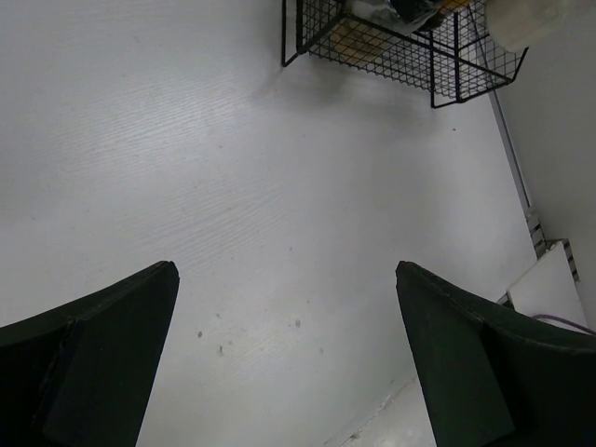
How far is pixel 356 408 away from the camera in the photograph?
43.5 cm

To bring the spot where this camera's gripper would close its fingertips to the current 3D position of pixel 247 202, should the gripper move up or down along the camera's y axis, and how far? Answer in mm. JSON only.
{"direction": "up", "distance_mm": 43}

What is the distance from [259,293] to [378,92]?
11.73 inches

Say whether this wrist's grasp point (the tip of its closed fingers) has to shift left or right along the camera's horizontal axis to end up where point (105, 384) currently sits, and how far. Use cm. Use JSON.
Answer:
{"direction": "left", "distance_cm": 4.5}

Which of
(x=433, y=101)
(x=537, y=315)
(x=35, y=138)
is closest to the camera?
(x=35, y=138)

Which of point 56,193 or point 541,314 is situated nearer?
point 56,193

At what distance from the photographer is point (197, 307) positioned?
1.144 ft

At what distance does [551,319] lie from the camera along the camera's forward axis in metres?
0.64

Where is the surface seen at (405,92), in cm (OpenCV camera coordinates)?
(14.3, -18.6, 49.5)

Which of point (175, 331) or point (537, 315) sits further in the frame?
point (537, 315)

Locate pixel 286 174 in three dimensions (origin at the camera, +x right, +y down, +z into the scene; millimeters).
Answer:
(-15, -59, 401)

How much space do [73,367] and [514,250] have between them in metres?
0.67

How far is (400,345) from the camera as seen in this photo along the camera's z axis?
1.552 feet

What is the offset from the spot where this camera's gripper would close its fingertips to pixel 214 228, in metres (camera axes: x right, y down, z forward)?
(-0.079, -0.016, 0.210)

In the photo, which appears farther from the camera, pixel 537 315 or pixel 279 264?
pixel 537 315

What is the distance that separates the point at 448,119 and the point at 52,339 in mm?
567

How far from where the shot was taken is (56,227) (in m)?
0.29

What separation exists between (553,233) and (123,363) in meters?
0.79

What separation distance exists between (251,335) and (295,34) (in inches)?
13.27

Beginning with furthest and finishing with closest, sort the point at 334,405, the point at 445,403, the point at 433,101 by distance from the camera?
the point at 433,101
the point at 334,405
the point at 445,403

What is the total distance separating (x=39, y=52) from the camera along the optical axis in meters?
0.29

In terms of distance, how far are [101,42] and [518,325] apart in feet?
1.23

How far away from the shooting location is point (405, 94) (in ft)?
1.62

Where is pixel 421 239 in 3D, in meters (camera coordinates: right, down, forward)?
(0.165, 0.015, 0.498)

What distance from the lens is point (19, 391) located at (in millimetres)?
66

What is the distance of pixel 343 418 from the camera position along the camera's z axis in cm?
42.5

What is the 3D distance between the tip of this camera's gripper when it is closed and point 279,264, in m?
0.24
